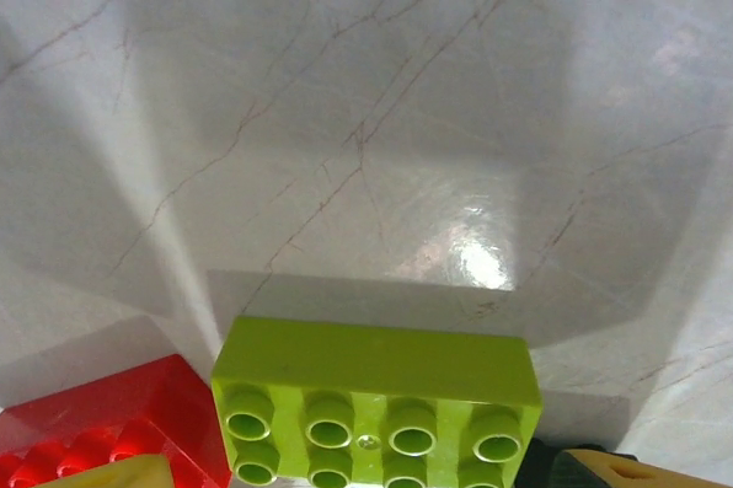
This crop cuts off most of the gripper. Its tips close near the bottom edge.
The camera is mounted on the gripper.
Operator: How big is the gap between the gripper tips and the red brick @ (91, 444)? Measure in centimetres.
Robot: 6.3
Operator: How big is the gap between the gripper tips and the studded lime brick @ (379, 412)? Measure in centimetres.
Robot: 1.3
